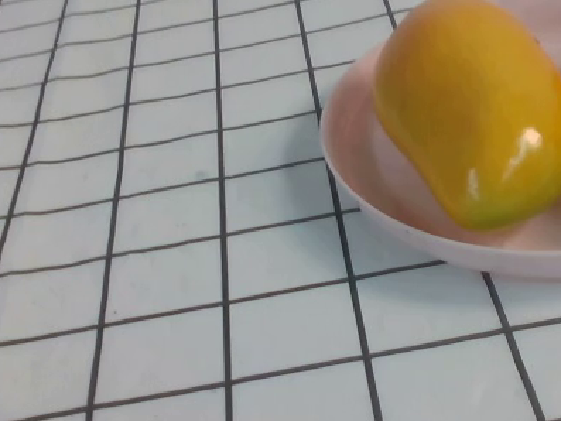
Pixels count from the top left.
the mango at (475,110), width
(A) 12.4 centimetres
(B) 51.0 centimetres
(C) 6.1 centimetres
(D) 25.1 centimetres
(C)
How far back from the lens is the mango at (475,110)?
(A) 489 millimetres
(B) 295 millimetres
(B)
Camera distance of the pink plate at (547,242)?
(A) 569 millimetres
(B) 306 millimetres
(B)
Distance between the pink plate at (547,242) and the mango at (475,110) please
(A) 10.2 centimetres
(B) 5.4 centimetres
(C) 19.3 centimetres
(B)
